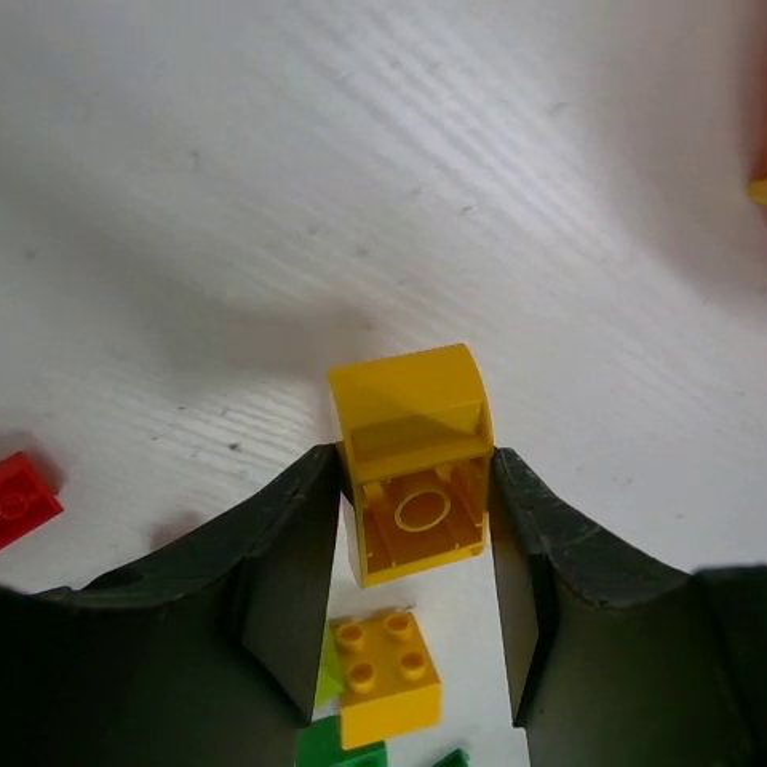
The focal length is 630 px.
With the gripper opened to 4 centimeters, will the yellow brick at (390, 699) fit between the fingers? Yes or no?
Yes.
